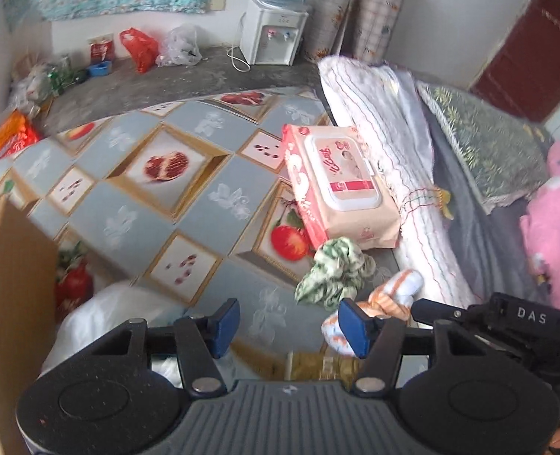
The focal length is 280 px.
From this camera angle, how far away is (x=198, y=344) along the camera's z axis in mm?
75

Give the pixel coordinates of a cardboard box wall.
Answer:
[15,305]

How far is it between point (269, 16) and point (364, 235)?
1.299 meters

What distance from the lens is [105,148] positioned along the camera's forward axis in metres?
0.338

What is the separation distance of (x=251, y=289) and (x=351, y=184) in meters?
0.168

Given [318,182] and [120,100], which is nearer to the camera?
[318,182]

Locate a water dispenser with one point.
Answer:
(272, 32)

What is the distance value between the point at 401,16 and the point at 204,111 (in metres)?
1.792

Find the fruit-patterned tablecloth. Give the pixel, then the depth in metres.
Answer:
(175,209), 0.317 metres

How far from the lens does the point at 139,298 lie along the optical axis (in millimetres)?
186

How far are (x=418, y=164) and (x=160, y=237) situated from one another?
1.175 feet

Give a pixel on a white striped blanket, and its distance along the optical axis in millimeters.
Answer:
[390, 153], 333 millimeters

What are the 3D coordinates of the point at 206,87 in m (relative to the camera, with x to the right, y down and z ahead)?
(-0.352, -0.665, 1.161)

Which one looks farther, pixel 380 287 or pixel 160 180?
pixel 160 180

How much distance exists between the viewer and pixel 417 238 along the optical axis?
30.3 centimetres

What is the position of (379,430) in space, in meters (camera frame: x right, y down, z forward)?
(0.020, 0.042, 0.043)

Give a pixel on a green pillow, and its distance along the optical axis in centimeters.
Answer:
(483, 145), 41.8 centimeters

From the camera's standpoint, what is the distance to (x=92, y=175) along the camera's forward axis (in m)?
0.314

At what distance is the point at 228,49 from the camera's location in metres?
1.366

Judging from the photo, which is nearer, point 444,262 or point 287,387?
point 287,387

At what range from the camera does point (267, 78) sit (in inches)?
50.59

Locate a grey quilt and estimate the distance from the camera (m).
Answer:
(469,223), 0.331 m

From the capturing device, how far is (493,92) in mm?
1805
